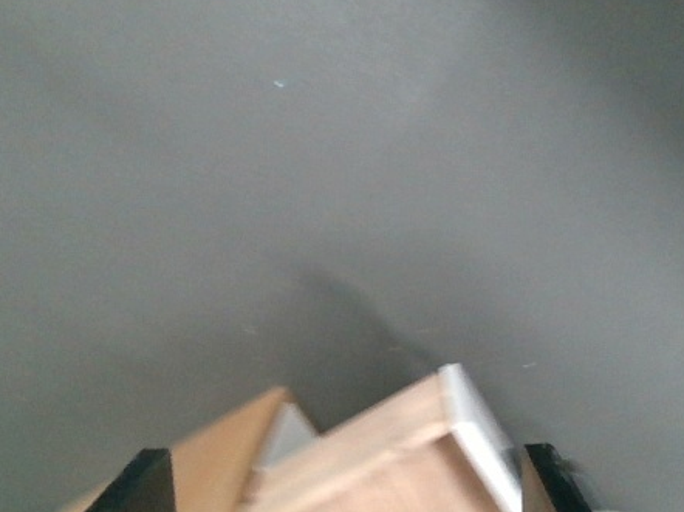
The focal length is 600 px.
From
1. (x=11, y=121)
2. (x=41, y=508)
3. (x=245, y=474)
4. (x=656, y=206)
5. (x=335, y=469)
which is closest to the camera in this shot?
(x=335, y=469)

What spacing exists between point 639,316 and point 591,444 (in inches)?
4.87

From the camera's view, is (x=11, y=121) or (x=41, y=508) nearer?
(x=11, y=121)

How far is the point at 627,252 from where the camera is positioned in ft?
1.534

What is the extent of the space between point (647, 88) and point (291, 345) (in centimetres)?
35.4

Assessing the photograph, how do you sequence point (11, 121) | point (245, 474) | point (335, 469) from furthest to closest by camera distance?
point (11, 121) → point (245, 474) → point (335, 469)

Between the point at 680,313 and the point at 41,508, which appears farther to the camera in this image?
the point at 41,508

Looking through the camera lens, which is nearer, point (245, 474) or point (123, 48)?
point (245, 474)

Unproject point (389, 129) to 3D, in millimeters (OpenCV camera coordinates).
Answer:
(38, -99, 470)

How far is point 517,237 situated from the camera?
0.477m

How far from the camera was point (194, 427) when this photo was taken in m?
0.557

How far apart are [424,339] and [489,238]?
10.2 centimetres

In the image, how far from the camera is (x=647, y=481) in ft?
1.679

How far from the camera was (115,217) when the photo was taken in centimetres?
51.7

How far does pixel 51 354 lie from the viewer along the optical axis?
55.6 centimetres

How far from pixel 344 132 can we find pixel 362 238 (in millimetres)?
87

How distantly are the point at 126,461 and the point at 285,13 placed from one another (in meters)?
0.425

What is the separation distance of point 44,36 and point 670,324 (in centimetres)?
55.6

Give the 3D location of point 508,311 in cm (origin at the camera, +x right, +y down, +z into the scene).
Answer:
(13.9, 4.7, 49.2)

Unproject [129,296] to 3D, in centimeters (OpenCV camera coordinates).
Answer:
(-18.3, 3.5, 53.3)

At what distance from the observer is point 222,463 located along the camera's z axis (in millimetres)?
446

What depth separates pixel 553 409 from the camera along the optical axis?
0.507 meters

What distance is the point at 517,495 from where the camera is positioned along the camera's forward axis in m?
0.318
